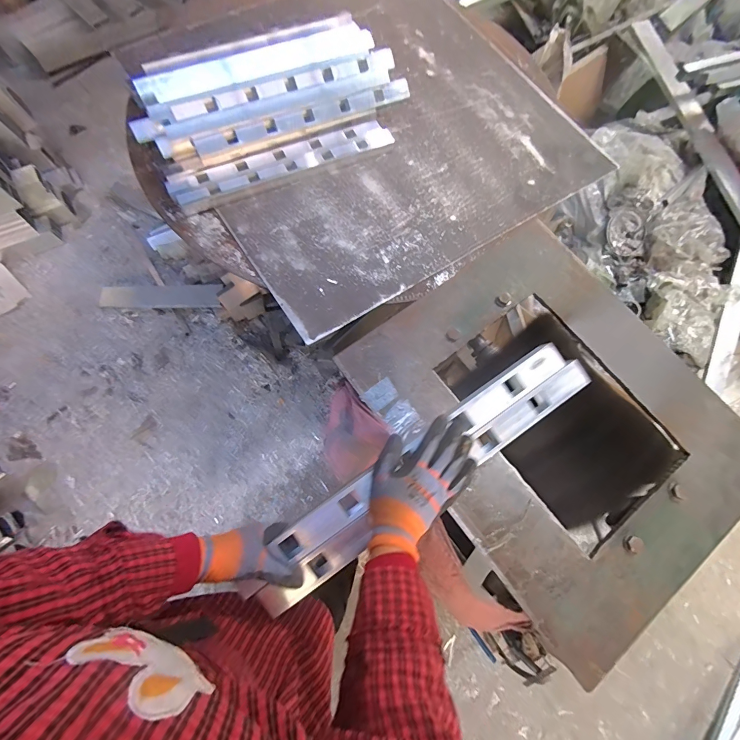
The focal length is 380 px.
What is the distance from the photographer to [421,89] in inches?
40.16

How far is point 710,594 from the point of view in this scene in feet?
3.922

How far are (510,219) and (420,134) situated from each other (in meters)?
0.331

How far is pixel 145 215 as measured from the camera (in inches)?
58.57

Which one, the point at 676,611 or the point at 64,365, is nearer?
the point at 676,611

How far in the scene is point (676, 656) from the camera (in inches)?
45.42

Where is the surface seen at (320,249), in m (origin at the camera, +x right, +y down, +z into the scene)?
(-0.112, -0.275, 0.859)

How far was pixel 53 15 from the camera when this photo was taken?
1598 millimetres

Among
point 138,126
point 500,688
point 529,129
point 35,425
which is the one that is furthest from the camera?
point 35,425

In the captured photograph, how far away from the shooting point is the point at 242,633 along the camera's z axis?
0.498 meters

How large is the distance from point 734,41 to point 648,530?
2.127 metres

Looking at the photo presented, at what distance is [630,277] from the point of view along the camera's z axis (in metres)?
1.260

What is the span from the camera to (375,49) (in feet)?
2.987

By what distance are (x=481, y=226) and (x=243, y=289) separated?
78.6 cm

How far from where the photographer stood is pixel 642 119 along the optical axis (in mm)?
1510

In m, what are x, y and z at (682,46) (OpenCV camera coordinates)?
(1.220, -1.266, 1.468)

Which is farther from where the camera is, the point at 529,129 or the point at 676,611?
the point at 676,611

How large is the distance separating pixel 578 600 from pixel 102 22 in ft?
8.475

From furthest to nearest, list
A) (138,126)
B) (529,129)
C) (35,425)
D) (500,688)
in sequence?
(35,425) > (500,688) > (529,129) > (138,126)

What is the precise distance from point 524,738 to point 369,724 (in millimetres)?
1151

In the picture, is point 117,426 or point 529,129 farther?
point 117,426

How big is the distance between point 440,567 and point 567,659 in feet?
0.642

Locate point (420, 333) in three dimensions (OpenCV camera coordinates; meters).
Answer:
(0.088, -0.063, 0.655)
